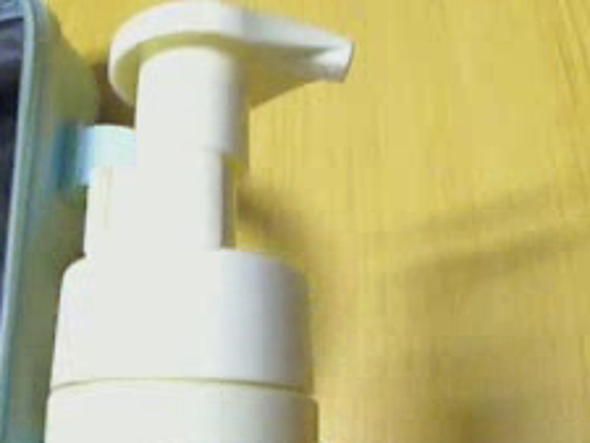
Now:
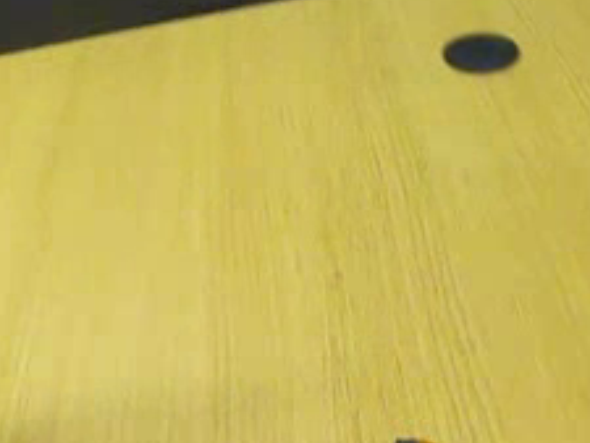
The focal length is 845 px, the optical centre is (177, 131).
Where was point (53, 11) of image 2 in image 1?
out of view
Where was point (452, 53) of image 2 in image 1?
out of view
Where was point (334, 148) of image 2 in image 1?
out of view
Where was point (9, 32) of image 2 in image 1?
out of view
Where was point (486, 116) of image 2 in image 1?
out of view
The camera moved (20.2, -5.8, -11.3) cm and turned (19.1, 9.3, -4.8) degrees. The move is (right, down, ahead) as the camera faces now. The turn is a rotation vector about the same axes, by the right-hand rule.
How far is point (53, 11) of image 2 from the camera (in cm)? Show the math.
In image 1: out of view, so can't triangulate
Depth ≈ 78.2 cm
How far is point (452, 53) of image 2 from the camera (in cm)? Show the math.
In image 1: out of view, so can't triangulate
Depth ≈ 61.0 cm
